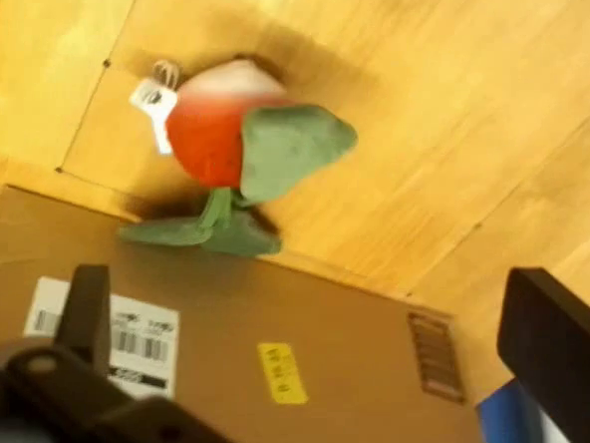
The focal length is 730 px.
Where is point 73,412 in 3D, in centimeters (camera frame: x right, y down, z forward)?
(-3.1, 2.7, 10.0)

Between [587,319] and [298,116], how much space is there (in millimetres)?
308

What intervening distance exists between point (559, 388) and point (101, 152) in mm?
427

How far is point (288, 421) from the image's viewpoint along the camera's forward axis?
503 millimetres

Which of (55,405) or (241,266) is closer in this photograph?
(55,405)

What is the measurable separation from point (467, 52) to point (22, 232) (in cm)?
32.8

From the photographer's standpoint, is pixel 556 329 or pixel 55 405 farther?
pixel 556 329

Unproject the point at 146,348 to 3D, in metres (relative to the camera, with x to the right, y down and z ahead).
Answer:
(-0.101, 0.086, 0.488)

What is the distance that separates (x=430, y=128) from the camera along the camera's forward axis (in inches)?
20.49

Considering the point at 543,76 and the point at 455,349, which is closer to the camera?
the point at 543,76

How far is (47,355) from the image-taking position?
112 millimetres

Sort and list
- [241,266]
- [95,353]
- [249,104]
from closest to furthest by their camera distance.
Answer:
[95,353], [249,104], [241,266]

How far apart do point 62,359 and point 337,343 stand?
1.544ft

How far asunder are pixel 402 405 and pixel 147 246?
0.221 m

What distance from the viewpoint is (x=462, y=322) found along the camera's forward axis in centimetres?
66.8

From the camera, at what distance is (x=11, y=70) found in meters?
0.470

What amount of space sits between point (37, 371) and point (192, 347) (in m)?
0.405

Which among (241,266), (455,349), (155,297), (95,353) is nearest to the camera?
(95,353)

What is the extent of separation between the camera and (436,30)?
46.7 centimetres

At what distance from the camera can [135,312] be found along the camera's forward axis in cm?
50.5

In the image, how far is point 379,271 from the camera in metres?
0.620

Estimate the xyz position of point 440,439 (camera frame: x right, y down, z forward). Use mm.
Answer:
(100, 155, 556)

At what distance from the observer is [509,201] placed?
1.872 feet
